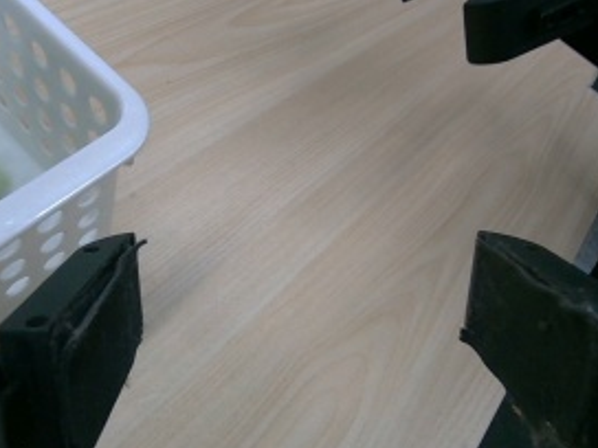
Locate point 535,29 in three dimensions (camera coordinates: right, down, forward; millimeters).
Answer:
(77, -63, 160)

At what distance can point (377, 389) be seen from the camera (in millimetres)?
212

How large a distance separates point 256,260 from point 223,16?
0.577 feet

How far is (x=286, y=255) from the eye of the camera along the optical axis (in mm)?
230

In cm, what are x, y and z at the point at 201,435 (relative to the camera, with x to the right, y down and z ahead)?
(-3.7, 8.0, 17.6)

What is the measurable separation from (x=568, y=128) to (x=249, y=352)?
1.020 ft

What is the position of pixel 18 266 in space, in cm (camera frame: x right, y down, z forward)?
(-9.0, 1.4, 14.7)

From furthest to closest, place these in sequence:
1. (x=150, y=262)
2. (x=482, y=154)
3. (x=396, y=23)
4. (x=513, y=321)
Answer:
(x=396, y=23) > (x=482, y=154) > (x=150, y=262) > (x=513, y=321)

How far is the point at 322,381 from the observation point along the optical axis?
205mm

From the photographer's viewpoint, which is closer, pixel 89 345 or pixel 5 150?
pixel 89 345

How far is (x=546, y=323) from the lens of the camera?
76 millimetres

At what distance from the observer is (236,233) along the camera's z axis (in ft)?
0.744

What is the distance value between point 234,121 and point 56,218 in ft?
0.451

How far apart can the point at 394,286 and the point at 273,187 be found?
80 millimetres

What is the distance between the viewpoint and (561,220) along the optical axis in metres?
0.316

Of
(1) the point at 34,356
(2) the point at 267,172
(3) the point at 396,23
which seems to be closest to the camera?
(1) the point at 34,356

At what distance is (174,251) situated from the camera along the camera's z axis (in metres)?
0.211

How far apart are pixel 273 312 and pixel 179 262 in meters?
0.048

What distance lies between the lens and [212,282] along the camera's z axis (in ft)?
0.688

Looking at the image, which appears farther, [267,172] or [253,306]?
[267,172]

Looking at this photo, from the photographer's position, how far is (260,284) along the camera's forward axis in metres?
0.218

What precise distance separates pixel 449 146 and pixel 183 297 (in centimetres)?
20.3

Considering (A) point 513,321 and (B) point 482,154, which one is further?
(B) point 482,154
